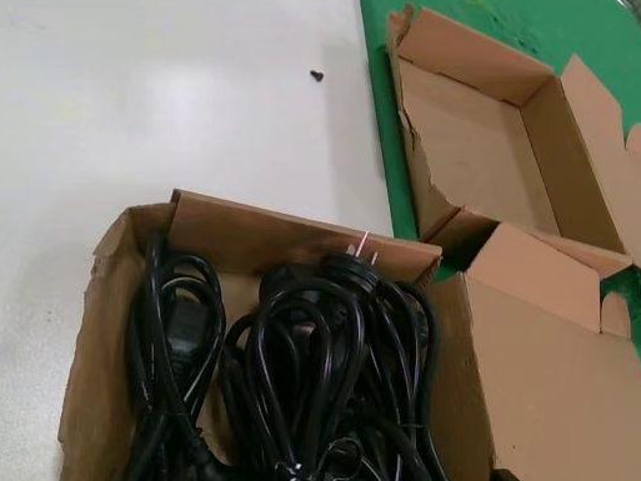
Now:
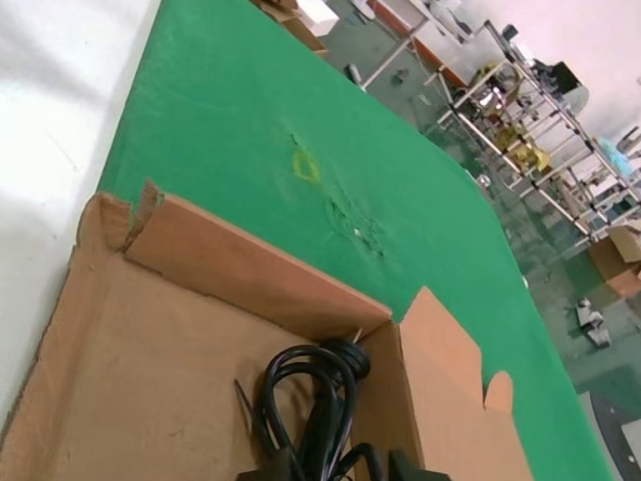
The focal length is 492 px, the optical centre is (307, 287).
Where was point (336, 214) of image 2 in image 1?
[498, 26]
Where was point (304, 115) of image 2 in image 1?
out of view
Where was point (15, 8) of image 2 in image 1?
out of view
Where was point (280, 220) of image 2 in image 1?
hidden
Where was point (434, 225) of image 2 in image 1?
[574, 28]
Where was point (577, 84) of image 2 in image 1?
out of view
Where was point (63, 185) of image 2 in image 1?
[349, 21]
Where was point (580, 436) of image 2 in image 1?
out of view
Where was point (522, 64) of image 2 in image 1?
out of view
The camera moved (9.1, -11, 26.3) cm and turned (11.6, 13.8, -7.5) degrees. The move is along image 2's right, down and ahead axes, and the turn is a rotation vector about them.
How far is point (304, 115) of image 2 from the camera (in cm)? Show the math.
In image 1: out of view, so can't triangulate
Depth by eye ≈ 55.1 cm
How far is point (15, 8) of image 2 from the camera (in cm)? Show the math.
In image 1: out of view, so can't triangulate
Depth by eye ≈ 35.2 cm
